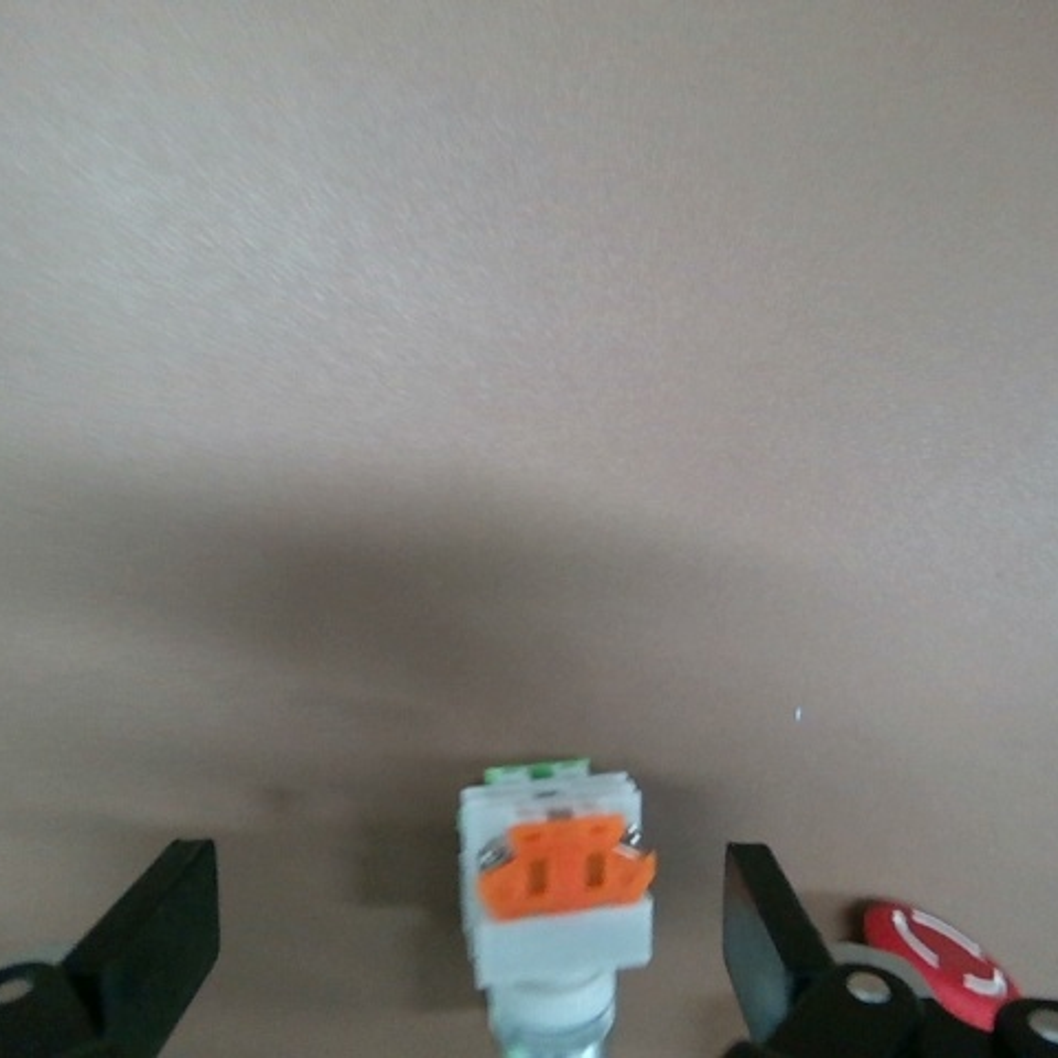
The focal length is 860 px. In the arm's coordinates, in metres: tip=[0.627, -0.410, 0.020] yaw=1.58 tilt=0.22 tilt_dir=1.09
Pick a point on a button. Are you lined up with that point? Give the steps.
Button: at (560, 893)
Going straight down, the gripper lands at: (465, 830)
Error right in the picture ≈ 0.018 m
Error up in the picture ≈ -0.011 m
Picture right, in the arm's axes = (cos(yaw), sin(yaw)) = (cos(1.58), sin(1.58)) = (-0.009, 1.000)
Picture up, in the arm's axes = (-sin(yaw), cos(yaw)) = (-1.000, -0.009)
Move = error right × picture right + error up × picture up = 0.018 × (-0.009, 1.000) + (-0.011) × (-1.000, -0.009) = (0.011, 0.018) m
Target = tip + move = (0.627, -0.410) + (0.011, 0.018) = (0.638, -0.392) m
Length of the move = √(0.011² + 0.018²) = 0.021 m
Lined up (within 0.02 m)? 0.021 ≥ 0.02, so no
